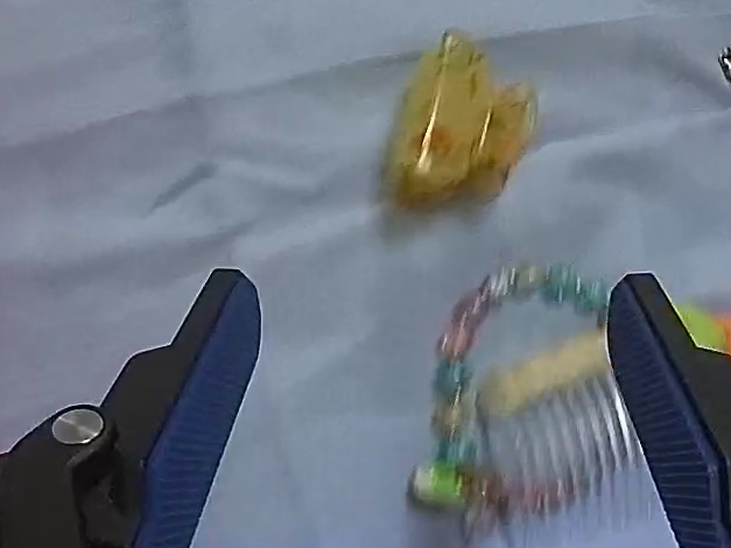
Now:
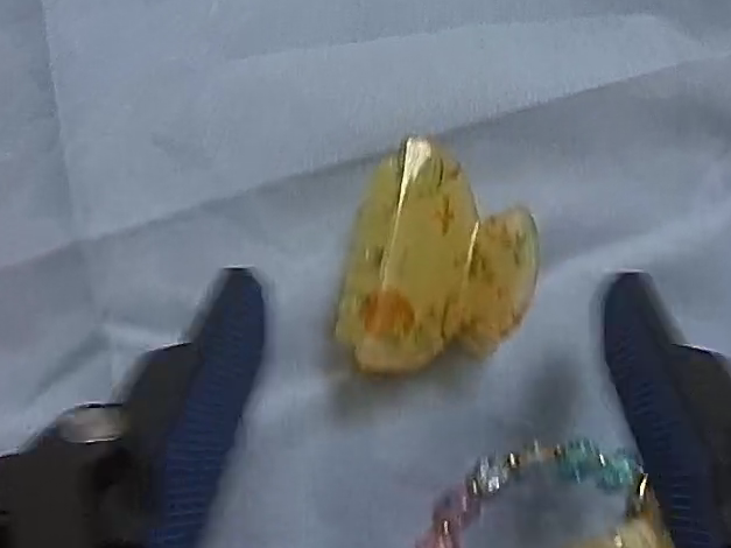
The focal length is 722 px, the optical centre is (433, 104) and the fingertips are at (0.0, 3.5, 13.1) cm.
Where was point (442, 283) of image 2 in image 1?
[470, 128]
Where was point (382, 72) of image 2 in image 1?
out of view
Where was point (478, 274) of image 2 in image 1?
[494, 127]
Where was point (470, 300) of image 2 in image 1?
[488, 145]
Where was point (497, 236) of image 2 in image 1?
[509, 100]
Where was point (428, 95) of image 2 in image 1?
[456, 17]
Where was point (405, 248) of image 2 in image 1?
[446, 100]
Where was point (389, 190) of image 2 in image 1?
[433, 67]
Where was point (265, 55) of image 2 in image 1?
out of view
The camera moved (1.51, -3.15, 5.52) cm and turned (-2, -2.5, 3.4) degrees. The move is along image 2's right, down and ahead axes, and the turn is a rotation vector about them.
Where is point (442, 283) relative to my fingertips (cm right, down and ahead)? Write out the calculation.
Match in image 1: (470, 128)
Lens distortion: small
Without the rotation = (470, 128) rotated by (2, 2.5, -3.4) degrees = (502, 100)
Disparity in y = 100 − 283 = -183 px
Pixels from centre = 100 − 104 = -4 px
Depth = (focal length × move down − pixels from centre × move ahead) ÷ disparity = (722 × (-3.15) − (-4) × 5.52) ÷ (-183) = (-2274.3 − (-22.08)) ÷ (-183) = -2252.22 ÷ (-183) = 12.3 cm
Right of the camera = (x − centre x) × depth ÷ focal length = (442 − 433) × 12.3 ÷ 722 = 0.2 cm
Down from the camera = (y − centre y) × depth ÷ focal length = (283 − 104) × 12.3 ÷ 722 = 3.0 cm
From the fingertips = (right, down, depth) − fingertips = (0.2, 3.0, 12.3) − (0.0, 3.5, 13.1) = (0.2, -0.5, -0.8) cm
Between the fingers? yes
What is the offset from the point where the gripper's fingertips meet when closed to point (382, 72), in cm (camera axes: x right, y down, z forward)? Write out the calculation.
Match in image 1: out of view, so can't triangulate
Estimated depth ≈ 15.7 cm
Right of the camera = (x − centre x) × depth ÷ focal length = (382 − 433) × 15.7 ÷ 722 = -1.1 cm
Down from the camera = (y − centre y) × depth ÷ focal length = (72 − 104) × 15.7 ÷ 722 = -0.7 cm
From the fingertips = (right, down, depth) − fingertips = (-1.1, -0.7, 15.7) − (0.0, 3.5, 13.1) = (-1.1, -4.2, 2.6) cm
Between the fingers? no
